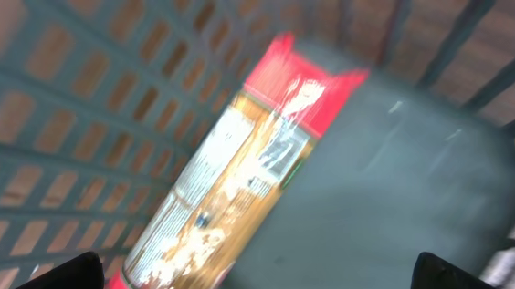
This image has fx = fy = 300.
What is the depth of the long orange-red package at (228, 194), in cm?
24.2
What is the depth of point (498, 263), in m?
0.19
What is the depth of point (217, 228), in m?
0.24
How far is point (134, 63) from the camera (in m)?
0.17
